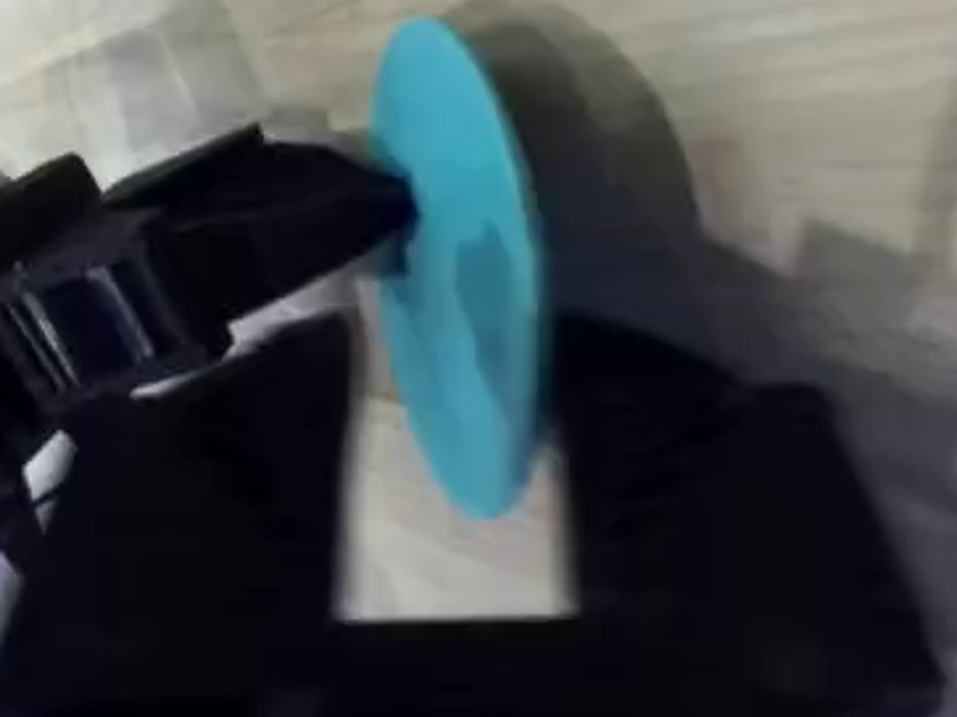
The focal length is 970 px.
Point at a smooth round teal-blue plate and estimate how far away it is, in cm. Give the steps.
Position in the image: (465, 272)
Edge pixels: (447, 28), (475, 512)
Apparent span = sqrt((475 - 447)**2 + (512 - 28)**2) = 485 px
Physical span ~ 10.8 cm
Distance = focal length * physical span / apparent span = 970 * 10.8 / 485 = 21.6 cm
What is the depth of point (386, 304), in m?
0.275
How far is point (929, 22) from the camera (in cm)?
15.0
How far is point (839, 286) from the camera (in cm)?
17.5
